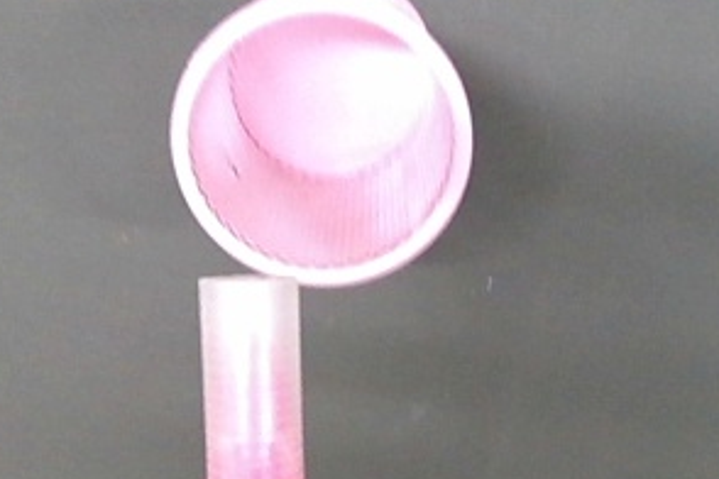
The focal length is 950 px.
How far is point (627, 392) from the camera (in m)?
0.428
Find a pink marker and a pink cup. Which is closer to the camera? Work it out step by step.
Pink marker: pixel (248, 314), depth ≈ 14.4 cm
Pink cup: pixel (319, 130), depth ≈ 37.9 cm
Comparison: 14.4 < 37.9
Closer: pink marker
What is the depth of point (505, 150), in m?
0.382
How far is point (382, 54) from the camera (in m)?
0.364
